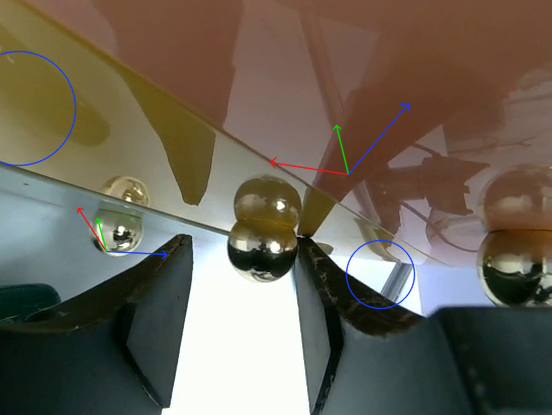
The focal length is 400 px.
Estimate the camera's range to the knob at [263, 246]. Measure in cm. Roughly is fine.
Close to 13 cm.
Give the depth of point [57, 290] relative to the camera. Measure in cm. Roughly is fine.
Roughly 21 cm.
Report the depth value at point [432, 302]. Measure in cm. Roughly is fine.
77 cm.
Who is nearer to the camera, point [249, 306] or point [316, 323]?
It looks like point [316, 323] is nearer.
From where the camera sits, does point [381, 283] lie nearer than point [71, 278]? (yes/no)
no
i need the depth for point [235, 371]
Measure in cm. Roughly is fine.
About 34 cm from the camera.
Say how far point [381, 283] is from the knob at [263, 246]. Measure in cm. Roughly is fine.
It's about 54 cm.
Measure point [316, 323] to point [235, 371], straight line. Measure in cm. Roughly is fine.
roughly 27 cm
